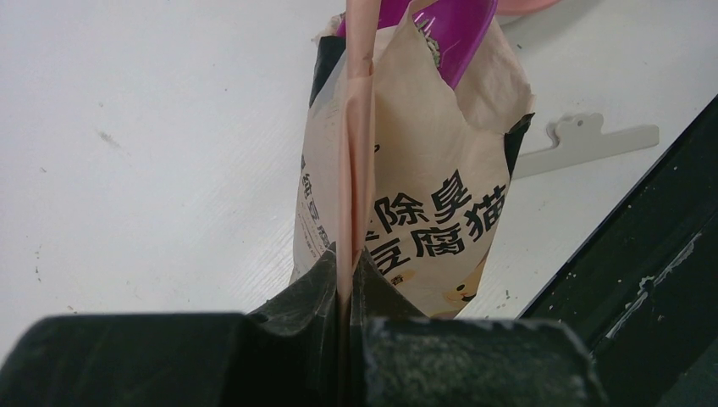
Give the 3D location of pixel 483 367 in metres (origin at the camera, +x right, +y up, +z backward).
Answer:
(0.010, -0.013, -0.031)

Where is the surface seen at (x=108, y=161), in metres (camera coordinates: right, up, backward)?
(-0.268, 0.048, -0.382)

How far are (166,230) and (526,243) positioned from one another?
0.358 metres

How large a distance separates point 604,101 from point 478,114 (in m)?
0.265

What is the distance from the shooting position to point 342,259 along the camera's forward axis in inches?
4.49

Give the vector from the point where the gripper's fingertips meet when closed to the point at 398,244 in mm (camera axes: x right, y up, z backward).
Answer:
(22, -2, -38)

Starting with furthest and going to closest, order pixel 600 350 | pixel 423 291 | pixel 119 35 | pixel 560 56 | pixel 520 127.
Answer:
1. pixel 119 35
2. pixel 560 56
3. pixel 600 350
4. pixel 423 291
5. pixel 520 127

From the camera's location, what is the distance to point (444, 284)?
0.222 meters

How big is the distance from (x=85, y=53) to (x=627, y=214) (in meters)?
0.582

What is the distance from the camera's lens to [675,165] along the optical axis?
0.350m

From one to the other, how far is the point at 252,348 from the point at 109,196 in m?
0.424

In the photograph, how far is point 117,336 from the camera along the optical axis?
0.033 m

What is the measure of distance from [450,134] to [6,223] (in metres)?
0.473

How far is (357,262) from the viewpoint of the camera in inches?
4.53

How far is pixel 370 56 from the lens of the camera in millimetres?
98

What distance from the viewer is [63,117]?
388mm

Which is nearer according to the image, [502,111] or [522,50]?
[502,111]

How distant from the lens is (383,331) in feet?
0.108

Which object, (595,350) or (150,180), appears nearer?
(595,350)

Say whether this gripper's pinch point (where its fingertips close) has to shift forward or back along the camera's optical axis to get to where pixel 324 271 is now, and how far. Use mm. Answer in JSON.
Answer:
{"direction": "back", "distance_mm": 42}

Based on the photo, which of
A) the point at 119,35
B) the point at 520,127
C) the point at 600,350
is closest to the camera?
the point at 520,127

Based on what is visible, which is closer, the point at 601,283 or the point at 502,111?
the point at 502,111

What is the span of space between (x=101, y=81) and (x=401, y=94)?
40.0 cm

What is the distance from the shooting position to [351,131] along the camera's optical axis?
10.2 cm

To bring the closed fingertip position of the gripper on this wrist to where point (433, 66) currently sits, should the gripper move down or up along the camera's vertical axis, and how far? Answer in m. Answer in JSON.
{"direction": "up", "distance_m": 0.071}

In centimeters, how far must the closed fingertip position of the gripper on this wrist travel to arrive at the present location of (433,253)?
6.4

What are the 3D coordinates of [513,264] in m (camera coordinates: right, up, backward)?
(0.143, -0.055, -0.351)
